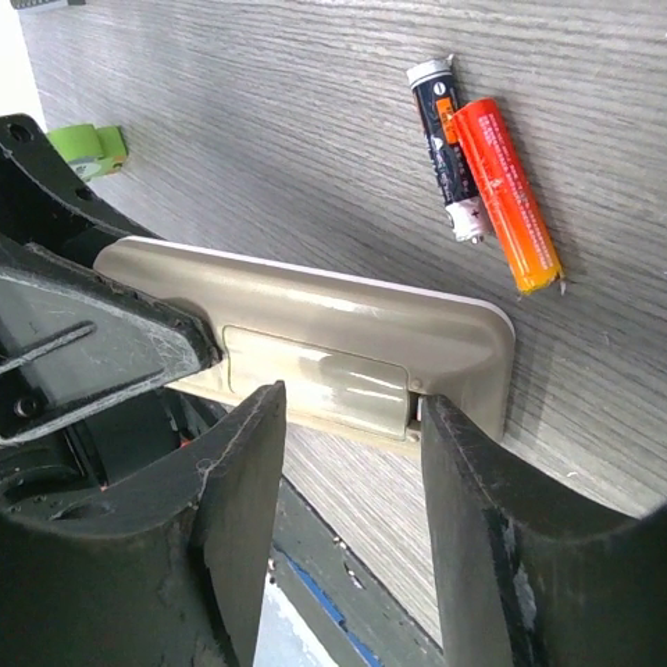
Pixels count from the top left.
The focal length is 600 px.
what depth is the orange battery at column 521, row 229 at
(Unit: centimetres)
~12.9 centimetres
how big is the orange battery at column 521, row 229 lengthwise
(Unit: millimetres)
~43 millimetres
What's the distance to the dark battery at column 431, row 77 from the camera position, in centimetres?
~13.7 centimetres
